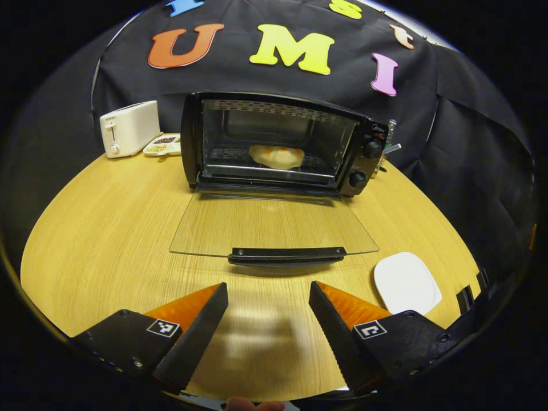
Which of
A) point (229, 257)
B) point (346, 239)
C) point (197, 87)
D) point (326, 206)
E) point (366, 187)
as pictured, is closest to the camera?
point (229, 257)

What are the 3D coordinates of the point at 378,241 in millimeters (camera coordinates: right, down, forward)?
(169, 66, 256)

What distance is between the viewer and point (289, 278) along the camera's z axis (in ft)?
0.631

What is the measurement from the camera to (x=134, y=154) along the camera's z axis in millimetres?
371

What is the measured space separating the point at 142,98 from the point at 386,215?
91.0 centimetres

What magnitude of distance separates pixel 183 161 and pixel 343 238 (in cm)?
27.5

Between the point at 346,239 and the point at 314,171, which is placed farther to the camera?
the point at 314,171

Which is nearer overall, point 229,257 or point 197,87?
point 229,257

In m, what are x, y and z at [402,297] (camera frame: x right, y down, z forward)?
(0.172, 0.138, 0.167)

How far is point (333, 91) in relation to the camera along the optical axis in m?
0.588

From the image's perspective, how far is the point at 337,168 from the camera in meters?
0.298

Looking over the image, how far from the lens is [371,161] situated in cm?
26.8

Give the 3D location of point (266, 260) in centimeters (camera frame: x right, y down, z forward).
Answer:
(-0.7, 6.3, 17.8)

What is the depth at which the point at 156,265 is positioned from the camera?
170 mm

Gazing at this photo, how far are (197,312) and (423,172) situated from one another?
3.766ft

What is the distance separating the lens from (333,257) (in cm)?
19.4

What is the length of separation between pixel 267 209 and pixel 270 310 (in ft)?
0.556

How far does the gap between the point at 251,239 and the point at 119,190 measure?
0.917 feet

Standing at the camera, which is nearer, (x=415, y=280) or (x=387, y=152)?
(x=415, y=280)

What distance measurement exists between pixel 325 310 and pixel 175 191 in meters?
0.294

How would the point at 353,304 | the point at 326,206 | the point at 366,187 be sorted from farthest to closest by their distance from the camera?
the point at 366,187, the point at 326,206, the point at 353,304

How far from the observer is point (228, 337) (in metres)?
0.125

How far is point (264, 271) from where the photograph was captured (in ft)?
0.637
